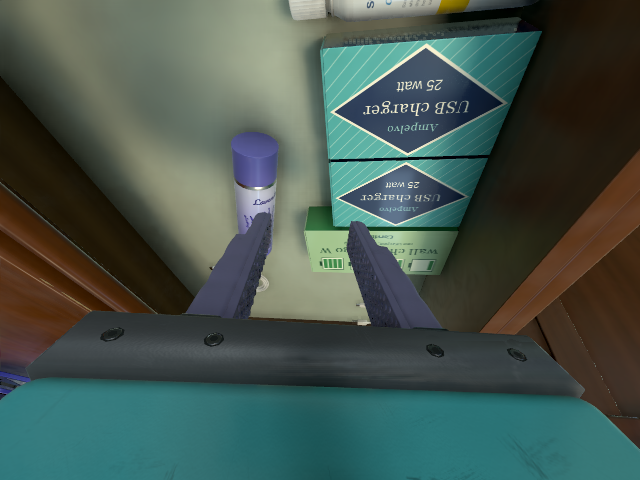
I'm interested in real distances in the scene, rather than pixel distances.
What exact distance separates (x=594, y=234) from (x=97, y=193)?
50.2cm

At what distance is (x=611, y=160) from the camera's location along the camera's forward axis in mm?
126

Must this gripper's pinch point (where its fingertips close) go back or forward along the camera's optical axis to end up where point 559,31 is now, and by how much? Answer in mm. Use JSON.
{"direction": "back", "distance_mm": 49}

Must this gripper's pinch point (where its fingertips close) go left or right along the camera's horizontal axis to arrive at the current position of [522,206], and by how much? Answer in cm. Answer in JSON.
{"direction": "right", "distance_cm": 15.1}

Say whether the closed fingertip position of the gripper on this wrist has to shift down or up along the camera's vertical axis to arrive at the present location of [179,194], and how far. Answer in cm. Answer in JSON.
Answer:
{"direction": "up", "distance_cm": 5.4}

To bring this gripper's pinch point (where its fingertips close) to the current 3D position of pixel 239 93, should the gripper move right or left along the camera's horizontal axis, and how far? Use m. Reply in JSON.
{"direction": "left", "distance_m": 0.068}

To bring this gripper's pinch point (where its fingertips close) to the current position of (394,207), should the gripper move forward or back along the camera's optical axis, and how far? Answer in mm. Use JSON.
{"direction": "forward", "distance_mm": 84}

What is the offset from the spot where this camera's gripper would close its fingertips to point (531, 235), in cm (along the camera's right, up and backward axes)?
(15.0, -0.3, 2.6)

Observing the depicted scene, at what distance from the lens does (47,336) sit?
0.227 meters

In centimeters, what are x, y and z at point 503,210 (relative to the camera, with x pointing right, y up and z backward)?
(14.7, 2.4, -21.7)

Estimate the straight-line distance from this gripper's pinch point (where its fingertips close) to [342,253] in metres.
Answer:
0.152

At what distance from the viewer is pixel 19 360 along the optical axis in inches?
12.11

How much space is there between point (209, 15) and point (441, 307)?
0.399 meters

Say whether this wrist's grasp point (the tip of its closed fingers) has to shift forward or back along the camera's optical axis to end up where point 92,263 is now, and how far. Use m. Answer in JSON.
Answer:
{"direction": "back", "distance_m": 0.037}

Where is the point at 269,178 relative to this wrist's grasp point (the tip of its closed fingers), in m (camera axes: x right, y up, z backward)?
(-0.045, 0.057, -0.073)

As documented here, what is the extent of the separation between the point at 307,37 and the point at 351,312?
483 millimetres

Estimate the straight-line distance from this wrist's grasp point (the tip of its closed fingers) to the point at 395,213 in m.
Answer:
0.130

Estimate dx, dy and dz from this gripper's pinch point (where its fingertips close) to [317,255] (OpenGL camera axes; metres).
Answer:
(0.004, -0.027, -0.154)

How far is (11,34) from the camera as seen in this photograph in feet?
0.771

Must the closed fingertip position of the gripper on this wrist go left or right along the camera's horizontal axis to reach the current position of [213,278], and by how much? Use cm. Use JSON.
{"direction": "left", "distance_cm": 3.7}
